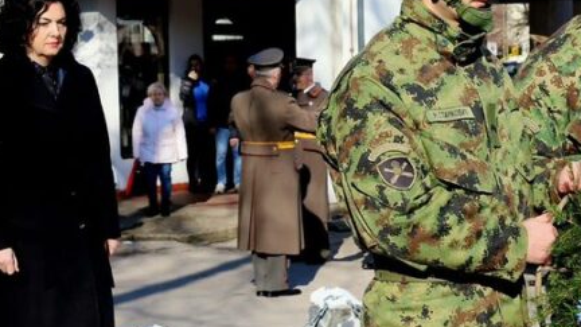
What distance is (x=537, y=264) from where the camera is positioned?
4236mm

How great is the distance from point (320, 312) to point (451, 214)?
461 centimetres

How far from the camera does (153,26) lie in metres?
22.1

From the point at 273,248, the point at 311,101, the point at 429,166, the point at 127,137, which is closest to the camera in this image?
the point at 429,166

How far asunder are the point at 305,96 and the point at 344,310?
23.4 ft

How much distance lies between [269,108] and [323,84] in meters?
7.16

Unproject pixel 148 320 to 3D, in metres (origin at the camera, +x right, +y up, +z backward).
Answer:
(-1.08, -1.20, -11.47)

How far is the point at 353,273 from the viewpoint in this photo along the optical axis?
13972mm

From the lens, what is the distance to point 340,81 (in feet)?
13.7

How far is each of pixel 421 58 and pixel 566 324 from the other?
870mm

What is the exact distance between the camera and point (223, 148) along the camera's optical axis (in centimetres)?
2115

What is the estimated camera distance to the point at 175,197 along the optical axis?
2110 centimetres

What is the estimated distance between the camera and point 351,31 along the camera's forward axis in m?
20.0

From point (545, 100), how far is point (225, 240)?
11954mm

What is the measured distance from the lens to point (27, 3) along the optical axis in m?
6.42

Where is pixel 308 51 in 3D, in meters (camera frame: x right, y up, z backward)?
(0.24, 1.49, -20.18)

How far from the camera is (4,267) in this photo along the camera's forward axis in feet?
20.8

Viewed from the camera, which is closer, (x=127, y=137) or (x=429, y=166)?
(x=429, y=166)

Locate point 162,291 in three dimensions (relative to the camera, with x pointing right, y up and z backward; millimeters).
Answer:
(-1105, -1100, -13002)

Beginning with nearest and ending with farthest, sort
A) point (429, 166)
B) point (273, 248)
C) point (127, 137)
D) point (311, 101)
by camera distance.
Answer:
point (429, 166), point (273, 248), point (311, 101), point (127, 137)

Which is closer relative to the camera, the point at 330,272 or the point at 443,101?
the point at 443,101

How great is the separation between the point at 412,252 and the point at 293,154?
9419mm
